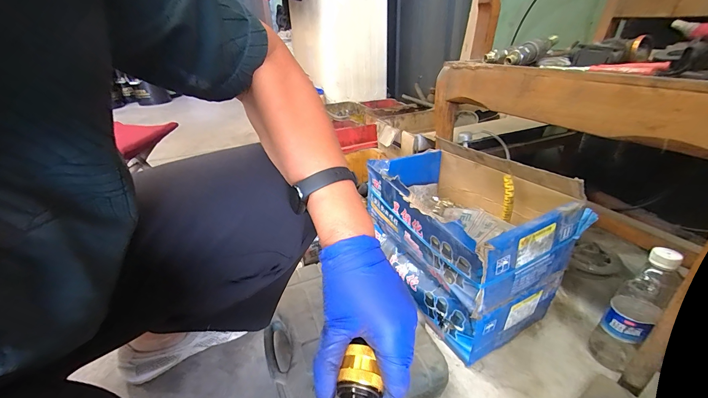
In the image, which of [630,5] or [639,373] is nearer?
[639,373]

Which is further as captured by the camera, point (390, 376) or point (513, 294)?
point (513, 294)

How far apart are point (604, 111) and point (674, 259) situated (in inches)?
8.74

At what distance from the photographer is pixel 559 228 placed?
0.449m

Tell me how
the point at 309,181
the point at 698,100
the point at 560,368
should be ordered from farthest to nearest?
the point at 560,368
the point at 698,100
the point at 309,181

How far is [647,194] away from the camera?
0.823 m

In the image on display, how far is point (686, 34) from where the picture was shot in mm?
593

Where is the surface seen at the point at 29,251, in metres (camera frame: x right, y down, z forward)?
(-0.159, 0.026, 0.148)

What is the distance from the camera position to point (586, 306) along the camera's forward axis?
2.009 feet

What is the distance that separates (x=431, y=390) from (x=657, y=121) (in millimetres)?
460

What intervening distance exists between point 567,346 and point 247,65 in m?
0.672

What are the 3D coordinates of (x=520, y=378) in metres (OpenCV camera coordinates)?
(0.274, 0.296, 0.496)

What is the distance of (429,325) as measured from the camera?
1.900 feet

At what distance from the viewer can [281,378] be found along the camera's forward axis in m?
0.463

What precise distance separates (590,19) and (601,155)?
42.1cm

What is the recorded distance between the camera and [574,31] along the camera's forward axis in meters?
0.983

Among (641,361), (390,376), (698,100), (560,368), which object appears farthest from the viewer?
(560,368)

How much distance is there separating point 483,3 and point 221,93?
2.031 feet

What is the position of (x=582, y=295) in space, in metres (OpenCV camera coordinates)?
(0.478, 0.202, 0.631)

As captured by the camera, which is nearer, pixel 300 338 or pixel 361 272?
pixel 361 272

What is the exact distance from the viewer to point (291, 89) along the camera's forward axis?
290 millimetres

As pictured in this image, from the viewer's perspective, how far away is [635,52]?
571 millimetres

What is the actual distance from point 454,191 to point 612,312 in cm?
36.1
